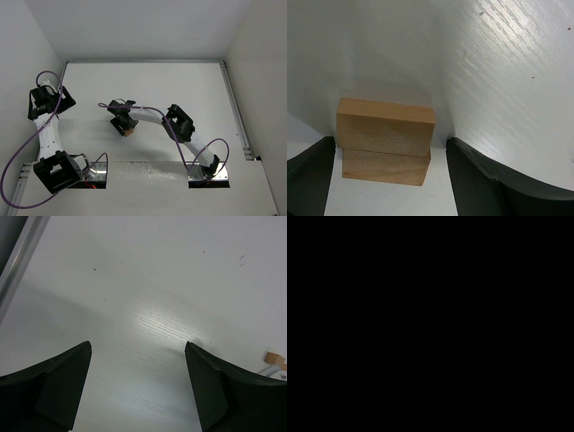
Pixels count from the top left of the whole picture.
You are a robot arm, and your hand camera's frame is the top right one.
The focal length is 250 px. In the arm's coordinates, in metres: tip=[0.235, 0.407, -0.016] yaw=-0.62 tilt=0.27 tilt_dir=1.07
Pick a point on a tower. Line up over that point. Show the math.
Tower: at (386, 140)
Spot straight below the gripper: (390, 140)
Error right in the image ≈ -0.001 m
Error up in the image ≈ 0.010 m
Image right, in the arm's axes = (cos(yaw), sin(yaw)) = (cos(-0.62), sin(-0.62)) = (0.814, -0.581)
Image up, in the arm's axes = (-sin(yaw), cos(yaw)) = (0.581, 0.814)
Move = error right * image right + error up * image up = -0.001 * (0.814, -0.581) + 0.010 * (0.581, 0.814) = (0.005, 0.009) m
Goal = tip + move = (0.235, 0.407) + (0.005, 0.009) = (0.240, 0.416) m
Length of the move = sqrt(0.005^2 + 0.009^2) = 0.010 m
Lined up already (within 0.02 m)? 0.010 < 0.02, so yes
